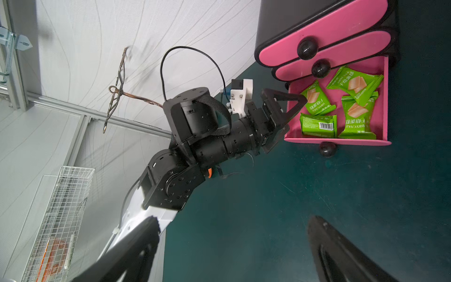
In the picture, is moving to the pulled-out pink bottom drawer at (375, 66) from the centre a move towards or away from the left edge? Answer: away from
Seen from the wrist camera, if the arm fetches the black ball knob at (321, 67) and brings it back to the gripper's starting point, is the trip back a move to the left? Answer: yes
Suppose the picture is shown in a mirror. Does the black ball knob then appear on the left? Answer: yes
